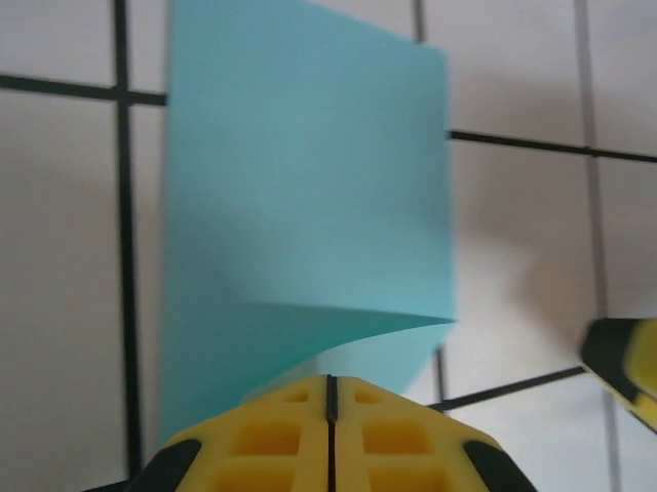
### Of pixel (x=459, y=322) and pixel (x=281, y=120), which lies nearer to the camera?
pixel (x=281, y=120)

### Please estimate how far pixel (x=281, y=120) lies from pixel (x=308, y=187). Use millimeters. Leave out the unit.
22

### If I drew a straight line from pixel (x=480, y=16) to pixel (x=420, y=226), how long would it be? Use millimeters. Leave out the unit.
94

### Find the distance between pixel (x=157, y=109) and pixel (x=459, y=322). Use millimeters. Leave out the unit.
122

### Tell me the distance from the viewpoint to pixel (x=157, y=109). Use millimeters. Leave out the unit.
109

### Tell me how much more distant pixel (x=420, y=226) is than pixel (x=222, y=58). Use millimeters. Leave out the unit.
28

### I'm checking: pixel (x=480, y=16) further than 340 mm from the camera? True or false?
false

